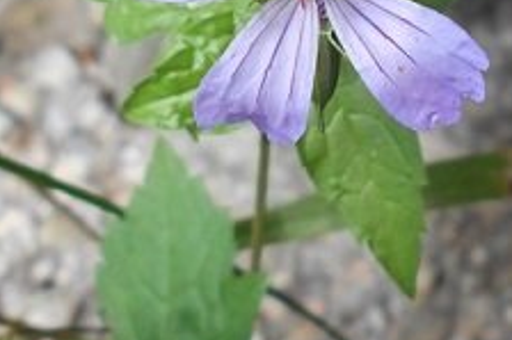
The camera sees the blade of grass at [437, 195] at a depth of 20.0 centimeters.
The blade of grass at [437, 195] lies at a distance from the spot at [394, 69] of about 4.5 centimeters.
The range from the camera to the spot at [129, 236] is 19.4 centimeters.
